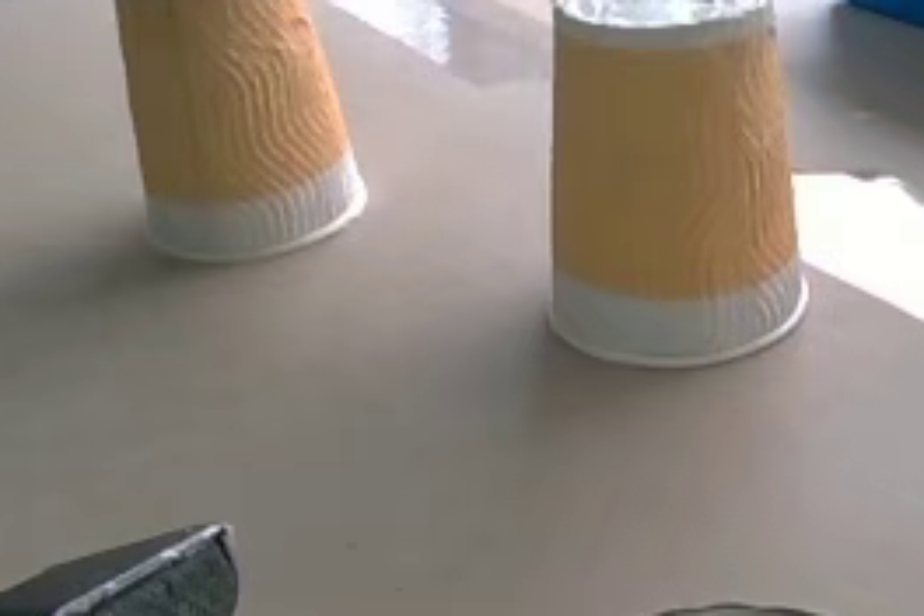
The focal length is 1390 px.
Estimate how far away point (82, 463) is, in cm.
33.0
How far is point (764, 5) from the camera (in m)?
0.333
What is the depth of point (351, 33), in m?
0.610
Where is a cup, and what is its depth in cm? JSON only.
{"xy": [236, 106], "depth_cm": 40.3}
